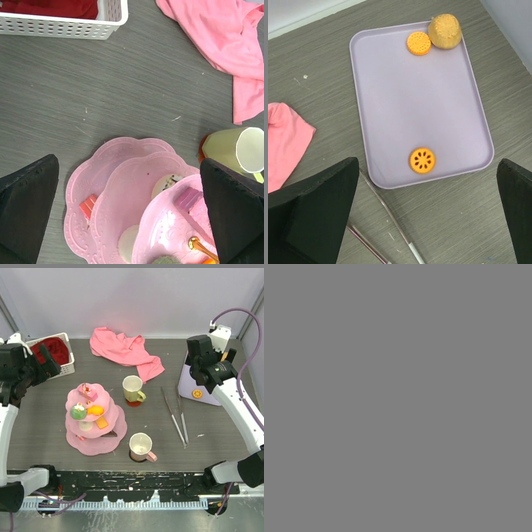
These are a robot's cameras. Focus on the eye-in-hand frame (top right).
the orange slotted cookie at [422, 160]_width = 45 millimetres
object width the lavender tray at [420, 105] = 225 millimetres
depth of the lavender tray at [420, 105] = 444 millimetres
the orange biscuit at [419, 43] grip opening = 48 millimetres
